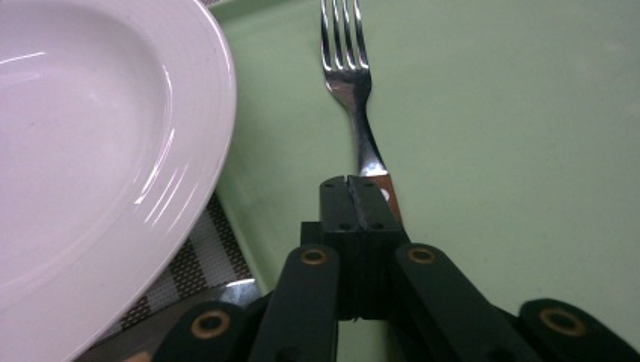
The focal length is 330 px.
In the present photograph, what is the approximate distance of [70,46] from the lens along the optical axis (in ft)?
0.564

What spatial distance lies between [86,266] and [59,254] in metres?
0.032

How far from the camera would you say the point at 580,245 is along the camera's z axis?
15.8 cm

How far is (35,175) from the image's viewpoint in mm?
150

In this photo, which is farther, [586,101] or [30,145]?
[586,101]

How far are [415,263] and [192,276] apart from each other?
3.97 inches

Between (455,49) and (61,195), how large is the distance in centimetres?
23.5

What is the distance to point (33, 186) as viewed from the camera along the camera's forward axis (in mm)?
148

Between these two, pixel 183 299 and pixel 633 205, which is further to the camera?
pixel 633 205

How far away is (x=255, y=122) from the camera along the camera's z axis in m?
0.179

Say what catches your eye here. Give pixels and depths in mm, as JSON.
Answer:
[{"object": "fork", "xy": [350, 83], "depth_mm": 185}]

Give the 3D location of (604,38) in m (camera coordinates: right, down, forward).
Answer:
(0.197, -0.099, 0.225)

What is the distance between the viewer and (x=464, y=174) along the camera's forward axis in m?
0.172

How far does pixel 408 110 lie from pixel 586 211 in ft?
0.343

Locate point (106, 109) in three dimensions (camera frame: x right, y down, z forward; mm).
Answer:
(-107, -36, 162)

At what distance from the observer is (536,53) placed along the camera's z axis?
216 mm

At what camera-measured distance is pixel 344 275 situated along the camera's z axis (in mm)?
80

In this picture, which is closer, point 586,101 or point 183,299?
point 183,299
